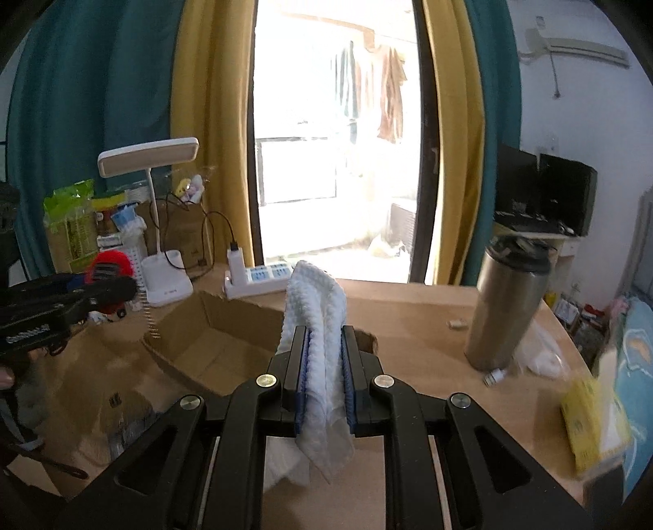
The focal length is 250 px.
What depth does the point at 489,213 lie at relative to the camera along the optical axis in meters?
0.864

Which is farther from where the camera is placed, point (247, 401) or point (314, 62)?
point (314, 62)

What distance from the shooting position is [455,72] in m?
0.608

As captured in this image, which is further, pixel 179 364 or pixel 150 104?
pixel 150 104

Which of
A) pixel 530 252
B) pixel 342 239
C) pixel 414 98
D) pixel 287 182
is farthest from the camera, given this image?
pixel 342 239

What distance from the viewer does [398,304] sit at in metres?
0.422

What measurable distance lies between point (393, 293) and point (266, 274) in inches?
9.61

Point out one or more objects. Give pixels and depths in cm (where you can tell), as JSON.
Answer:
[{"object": "steel tumbler", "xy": [506, 310], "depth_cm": 21.9}, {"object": "red ball", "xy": [110, 265], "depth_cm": 13.7}, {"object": "box", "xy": [212, 343], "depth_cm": 32.9}, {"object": "yellow tissue pack", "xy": [592, 420]}, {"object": "white waffle-weave towel", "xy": [318, 310], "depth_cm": 12.7}, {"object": "wooden table", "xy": [429, 322], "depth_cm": 37.0}]

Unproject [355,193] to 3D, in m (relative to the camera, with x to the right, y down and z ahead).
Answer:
(0.278, -0.632, 2.103)

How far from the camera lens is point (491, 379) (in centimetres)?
24.1

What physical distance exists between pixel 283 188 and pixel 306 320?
2.040 m

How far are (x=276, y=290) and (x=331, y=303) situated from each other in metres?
0.359

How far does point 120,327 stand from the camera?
341 millimetres

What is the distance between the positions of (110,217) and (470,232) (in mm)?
1144

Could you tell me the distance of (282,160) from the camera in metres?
1.915

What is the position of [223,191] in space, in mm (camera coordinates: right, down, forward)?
(-251, -189, 581)

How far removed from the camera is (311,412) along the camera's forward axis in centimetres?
8.1

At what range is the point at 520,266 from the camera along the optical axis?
0.196 m
